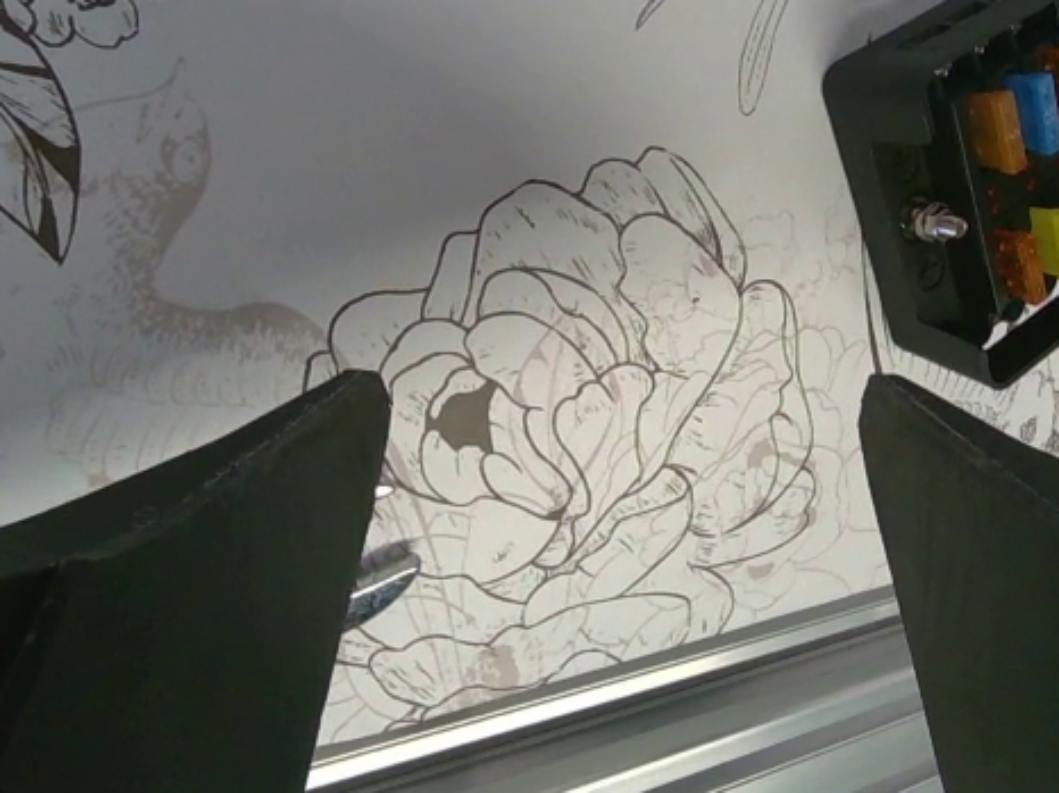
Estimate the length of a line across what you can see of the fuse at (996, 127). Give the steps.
Actual span ≈ 1.8 cm
Edge pixels: (993, 92), (1001, 172)
Apparent span = √((1001 − 993)² + (172 − 92)²) = 80 px
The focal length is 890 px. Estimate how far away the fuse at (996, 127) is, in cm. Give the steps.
Distance = focal length × actual span / apparent span = 890 × 1.8 / 80 = 20.0 cm
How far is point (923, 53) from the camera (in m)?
0.20
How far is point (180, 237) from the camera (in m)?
0.15
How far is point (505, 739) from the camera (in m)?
0.22
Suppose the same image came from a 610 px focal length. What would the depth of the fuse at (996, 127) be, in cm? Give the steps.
Distance = focal length × actual span / apparent span = 610 × 1.8 / 80 = 13.7 cm
